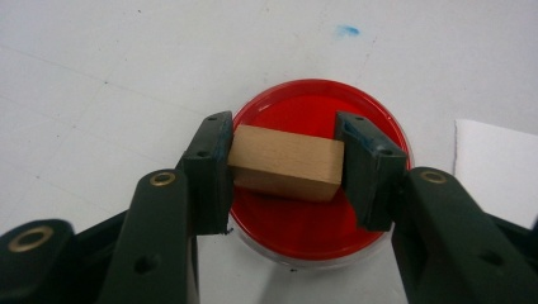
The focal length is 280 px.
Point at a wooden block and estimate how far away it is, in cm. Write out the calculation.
Pixel: (284, 164)
Edges: (230, 155), (340, 173)
Size in the image = sqrt((340 - 230)**2 + (173 - 155)**2) = 111 px
Real size ~ 3.4 cm
Distance = focal length * real size / size in the image = 280 * 3.4 / 111 = 8.6 cm
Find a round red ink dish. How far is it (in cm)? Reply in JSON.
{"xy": [305, 233], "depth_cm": 10.1}
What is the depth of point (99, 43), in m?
0.166
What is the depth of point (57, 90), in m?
0.157
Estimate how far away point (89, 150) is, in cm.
14.0
